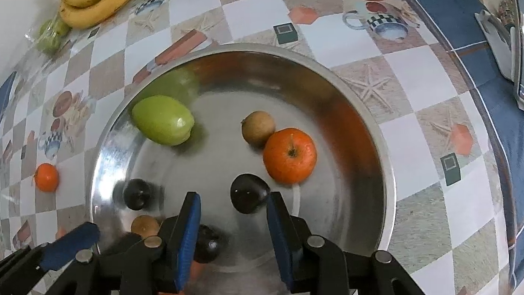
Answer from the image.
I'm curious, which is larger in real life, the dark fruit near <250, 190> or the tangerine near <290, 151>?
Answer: tangerine
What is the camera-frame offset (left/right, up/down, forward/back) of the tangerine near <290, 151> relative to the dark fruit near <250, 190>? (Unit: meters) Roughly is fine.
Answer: right by 0.02 / up by 0.03 / back by 0.01
